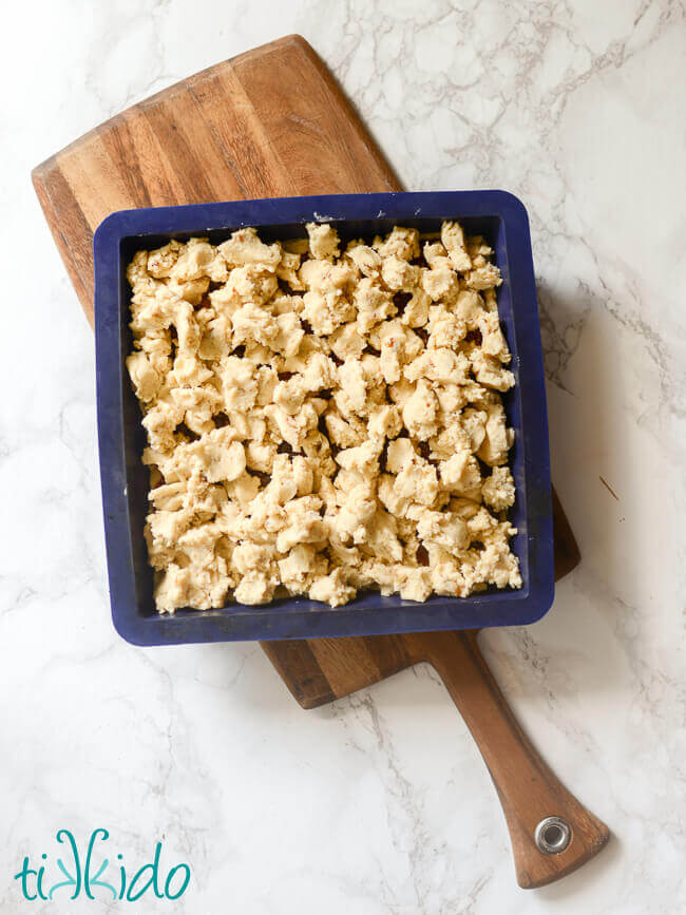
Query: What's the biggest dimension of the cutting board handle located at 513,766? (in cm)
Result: 16
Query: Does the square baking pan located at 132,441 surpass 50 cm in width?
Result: no
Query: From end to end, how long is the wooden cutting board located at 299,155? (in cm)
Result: 51
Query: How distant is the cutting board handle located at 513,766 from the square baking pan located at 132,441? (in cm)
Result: 30
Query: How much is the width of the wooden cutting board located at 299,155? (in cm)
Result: 19
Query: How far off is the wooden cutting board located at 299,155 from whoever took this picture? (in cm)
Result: 69
